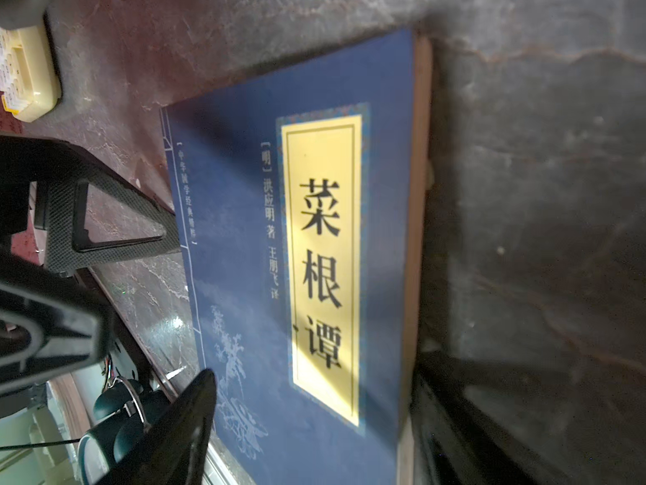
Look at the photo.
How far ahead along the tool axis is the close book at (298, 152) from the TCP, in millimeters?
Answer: ~26 mm.
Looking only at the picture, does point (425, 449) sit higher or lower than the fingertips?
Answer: Lower.
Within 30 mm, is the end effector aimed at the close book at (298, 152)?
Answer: No.
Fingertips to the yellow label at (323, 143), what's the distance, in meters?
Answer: ~0.075 m.
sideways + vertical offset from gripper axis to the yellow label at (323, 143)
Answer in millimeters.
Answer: 3 mm right and 72 mm up.
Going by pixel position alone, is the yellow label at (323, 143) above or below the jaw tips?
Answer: Above.
